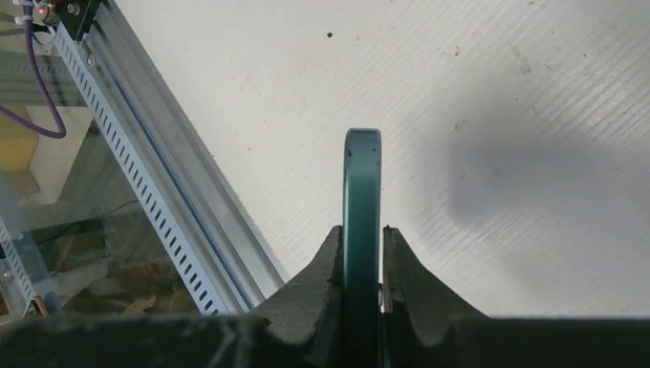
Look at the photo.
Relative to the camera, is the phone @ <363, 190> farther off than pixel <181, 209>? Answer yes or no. no
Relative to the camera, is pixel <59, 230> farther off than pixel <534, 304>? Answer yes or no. yes
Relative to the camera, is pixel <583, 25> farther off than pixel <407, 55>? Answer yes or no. no
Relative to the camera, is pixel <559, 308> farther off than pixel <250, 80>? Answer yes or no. no
